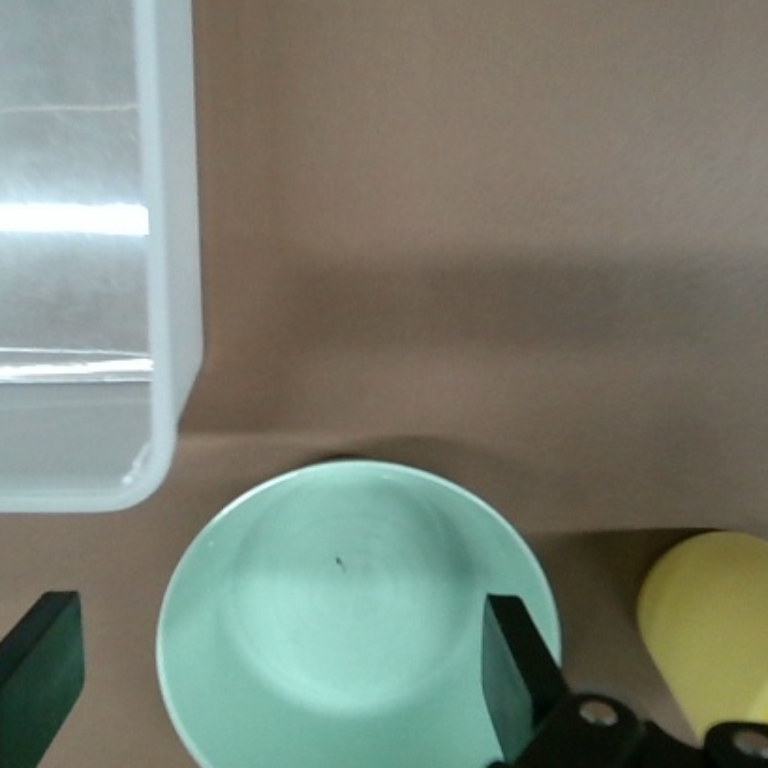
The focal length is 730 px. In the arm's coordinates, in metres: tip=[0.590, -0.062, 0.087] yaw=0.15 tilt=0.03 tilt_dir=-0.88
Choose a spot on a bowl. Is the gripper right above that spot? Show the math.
Bowl: at (350, 622)
Spot straight below the gripper: (294, 517)
Gap right in the picture ≈ 0.019 m
Gap up in the picture ≈ -0.040 m
Picture right, in the arm's axes = (cos(yaw), sin(yaw)) = (cos(0.15), sin(0.15)) = (0.989, 0.149)
Picture up, in the arm's axes = (-sin(yaw), cos(yaw)) = (-0.149, 0.989)
Move = gap right × picture right + gap up × picture up = 0.019 × (0.989, 0.149) + (-0.040) × (-0.149, 0.989) = (0.025, -0.037) m
New position = tip + move = (0.590, -0.062) + (0.025, -0.037) = (0.615, -0.099) m
Length of the move = √(0.025² + (-0.037)²) = 0.045 m
Lined up (within 0.02 m)? 0.045 ≥ 0.02, so no
